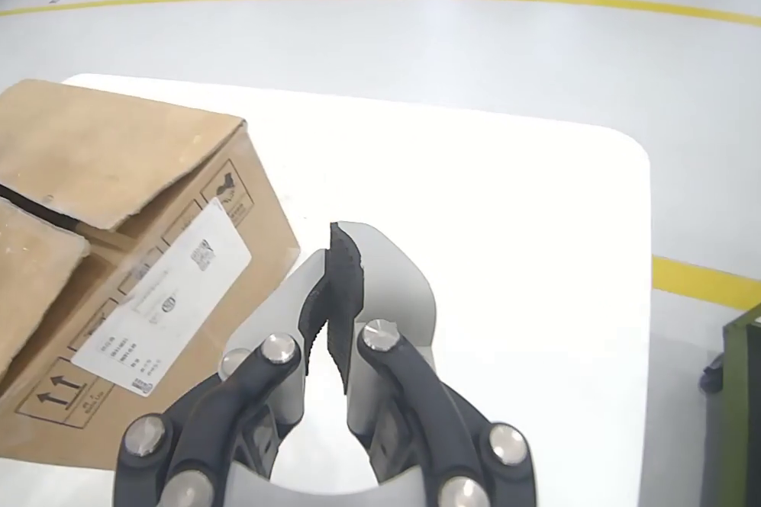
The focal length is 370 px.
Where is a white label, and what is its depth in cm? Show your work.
Location: (166, 297)
Endpoints: (106, 380), (237, 232)
Apparent size = √((237 − 106)² + (380 − 232)²) = 198 px
Physical size ≈ 13.0 cm
Distance = focal length × physical size ÷ apparent size = 370 × 13.0 ÷ 198 = 24.3 cm
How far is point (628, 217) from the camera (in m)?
0.339
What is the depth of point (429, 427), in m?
0.068
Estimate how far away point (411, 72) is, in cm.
159.7
